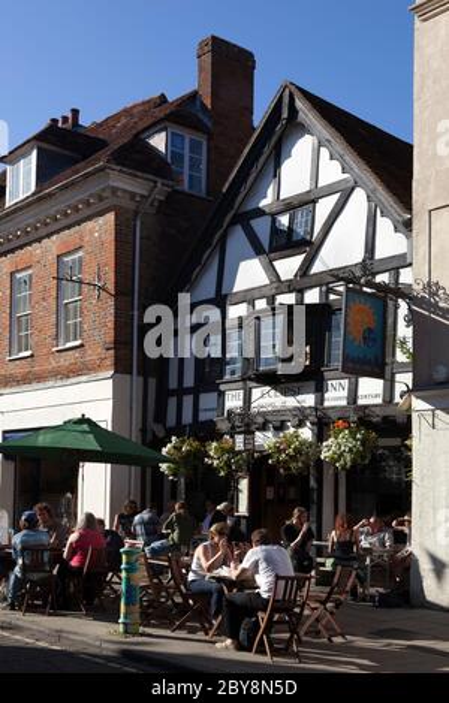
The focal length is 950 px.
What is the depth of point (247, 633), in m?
9.37
